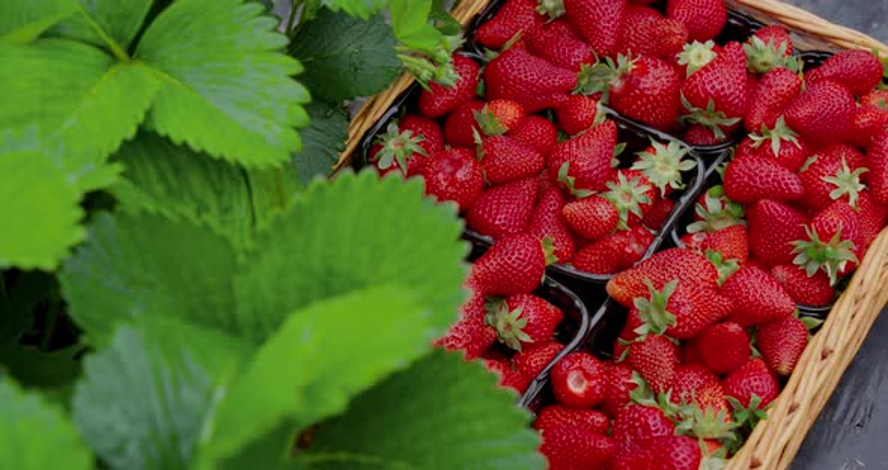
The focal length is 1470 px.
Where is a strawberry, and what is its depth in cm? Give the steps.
Pixel: (662, 274)
Edge pixels: (607, 288), (714, 265)
Apparent size = √((714 - 607)² + (288 - 265)²) = 109 px
True size ≈ 5.0 cm
Distance from the camera = focal length · true size / apparent size = 1470 · 5.0 / 109 = 67.4 cm
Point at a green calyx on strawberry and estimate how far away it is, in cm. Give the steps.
Pixel: (664, 164)
Edge pixels: (635, 161), (691, 169)
Apparent size = √((691 - 635)² + (169 - 161)²) = 57 px
True size ≈ 2.8 cm
Distance from the camera = focal length · true size / apparent size = 1470 · 2.8 / 57 = 72.2 cm
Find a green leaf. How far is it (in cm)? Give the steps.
Pixel: (345, 56)
Edge pixels: (291, 48), (399, 64)
Apparent size = √((399 - 291)² + (64 - 48)²) = 109 px
True size ≈ 4.5 cm
Distance from the camera = focal length · true size / apparent size = 1470 · 4.5 / 109 = 60.7 cm
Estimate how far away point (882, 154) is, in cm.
70.6
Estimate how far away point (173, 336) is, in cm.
38.9
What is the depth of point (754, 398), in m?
0.64
